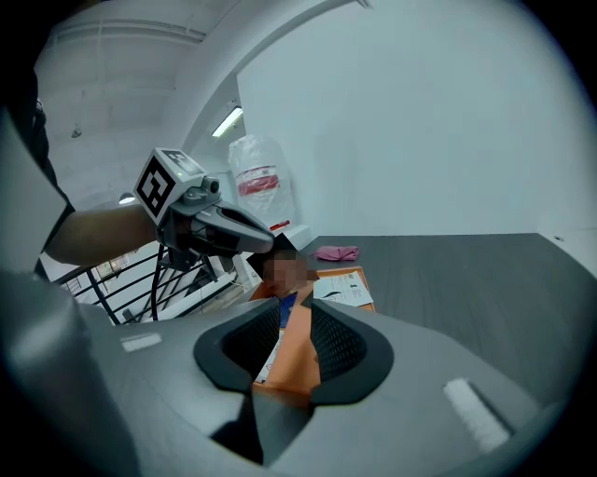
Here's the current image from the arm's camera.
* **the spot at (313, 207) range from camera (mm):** 732
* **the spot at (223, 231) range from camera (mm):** 149
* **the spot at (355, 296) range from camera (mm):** 209
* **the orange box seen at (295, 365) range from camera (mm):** 131
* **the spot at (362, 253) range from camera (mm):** 491
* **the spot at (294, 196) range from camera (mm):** 774
